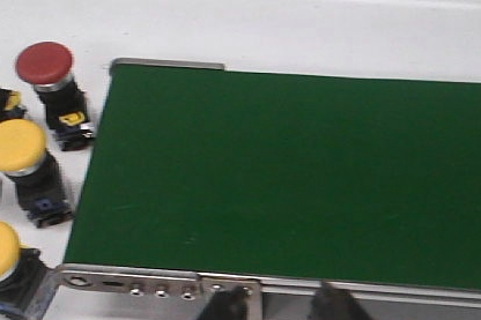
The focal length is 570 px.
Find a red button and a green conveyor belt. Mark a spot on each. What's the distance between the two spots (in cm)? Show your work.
Red button: at (43, 62), depth ≈ 38.2 cm
Green conveyor belt: at (461, 186), depth ≈ 34.6 cm
Offset in the image plane ≈ 28.0 cm
Depth offset = 38.2 − 34.6 = 3.6 cm
Distance = √(offset in the image plane² + depth offset²) = √(28.0² + 3.6²) = 28.2 cm
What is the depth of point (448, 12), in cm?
53.1
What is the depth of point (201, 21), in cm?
51.6
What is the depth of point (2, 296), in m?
0.34
